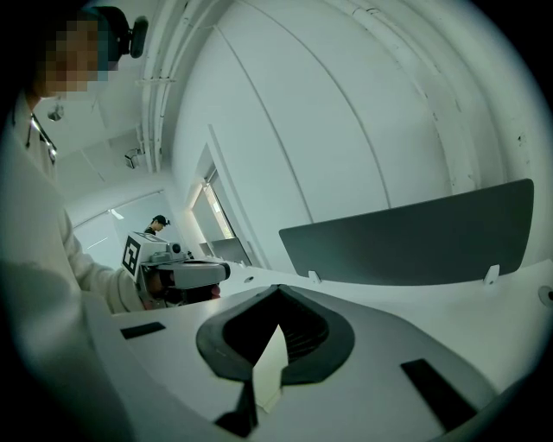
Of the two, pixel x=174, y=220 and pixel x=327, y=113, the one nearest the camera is pixel x=327, y=113.
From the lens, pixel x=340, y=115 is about 13 in away.
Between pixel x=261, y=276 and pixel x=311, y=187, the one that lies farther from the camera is pixel x=261, y=276.
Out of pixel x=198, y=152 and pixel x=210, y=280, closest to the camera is pixel x=210, y=280.
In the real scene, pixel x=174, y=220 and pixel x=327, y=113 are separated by 118 in, point to point.
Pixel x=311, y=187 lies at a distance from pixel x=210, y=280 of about 18 in.
